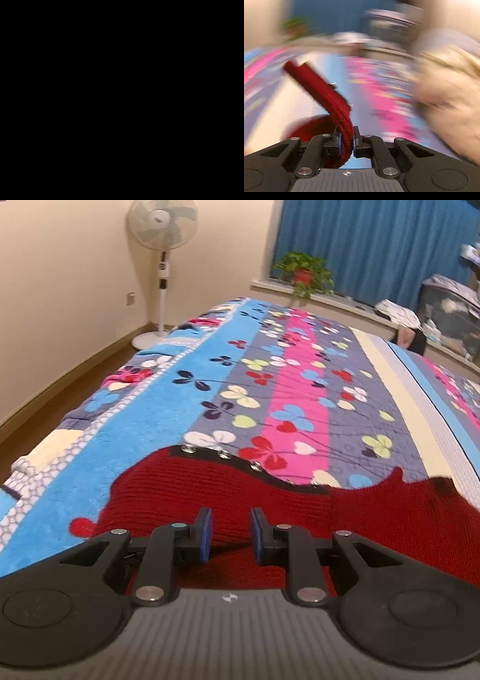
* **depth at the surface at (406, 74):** 1155 millimeters
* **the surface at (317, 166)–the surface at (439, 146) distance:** 511 millimeters
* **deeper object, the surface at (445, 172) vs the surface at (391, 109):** The surface at (391, 109)
